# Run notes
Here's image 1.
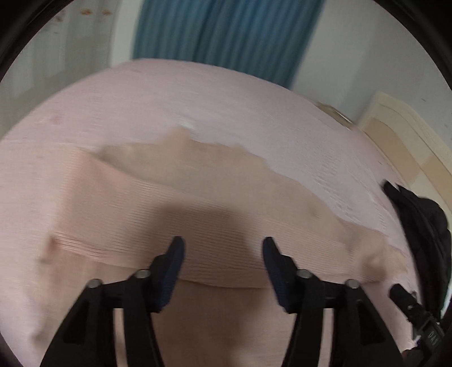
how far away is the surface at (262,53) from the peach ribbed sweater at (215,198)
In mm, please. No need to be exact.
1958
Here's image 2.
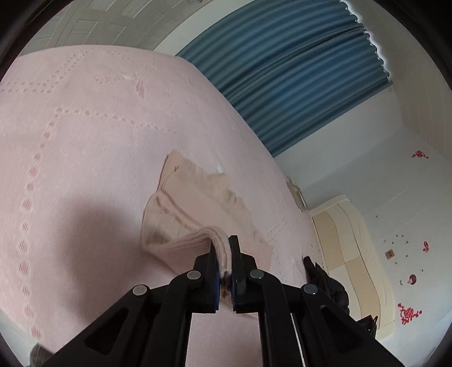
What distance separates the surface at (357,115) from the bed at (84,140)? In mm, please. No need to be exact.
2774
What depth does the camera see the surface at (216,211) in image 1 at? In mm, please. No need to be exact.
190
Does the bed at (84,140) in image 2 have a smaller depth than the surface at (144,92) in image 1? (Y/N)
Y
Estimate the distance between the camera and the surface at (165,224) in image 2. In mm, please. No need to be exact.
289
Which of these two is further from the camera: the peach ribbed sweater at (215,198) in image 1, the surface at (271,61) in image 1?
surface at (271,61) in image 1
